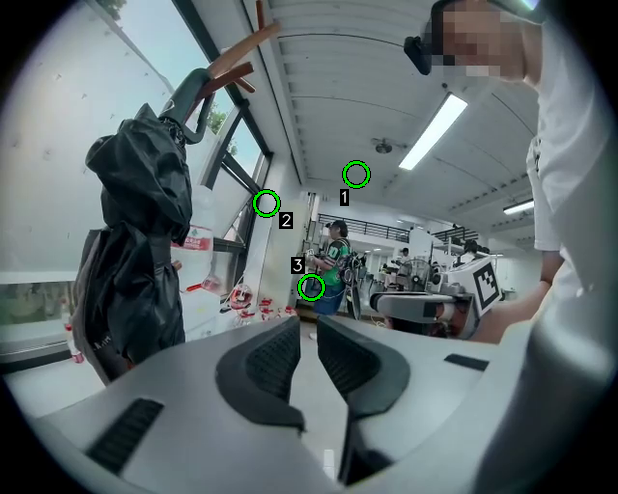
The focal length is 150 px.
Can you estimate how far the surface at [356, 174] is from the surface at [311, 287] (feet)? 8.5 feet.
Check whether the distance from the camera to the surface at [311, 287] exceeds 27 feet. Nope.
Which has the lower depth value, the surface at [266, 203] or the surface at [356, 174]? The surface at [266, 203].
